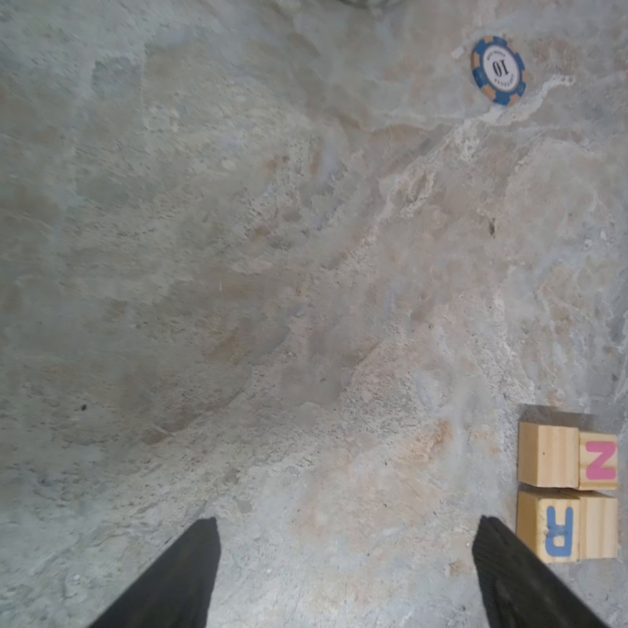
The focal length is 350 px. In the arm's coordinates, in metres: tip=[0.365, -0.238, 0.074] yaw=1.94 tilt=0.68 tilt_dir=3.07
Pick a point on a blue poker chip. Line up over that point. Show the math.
Blue poker chip: at (498, 66)
Where the gripper would land: (295, 478)
Error right in the picture ≈ 0.122 m
Error up in the picture ≈ 0.222 m
Picture right, in the arm's axes = (cos(yaw), sin(yaw)) = (cos(1.94), sin(1.94)) = (-0.361, 0.933)
Picture up, in the arm's axes = (-sin(yaw), cos(yaw)) = (-0.933, -0.361)
Move = error right × picture right + error up × picture up = 0.122 × (-0.361, 0.933) + 0.222 × (-0.933, -0.361) = (-0.251, 0.034) m
New position = tip + move = (0.365, -0.238) + (-0.251, 0.034) = (0.114, -0.204) m
Distance to move = √((-0.251)² + 0.034²) = 0.253 m
Lined up already (within 0.02 m)? 0.253 ≥ 0.02, so no
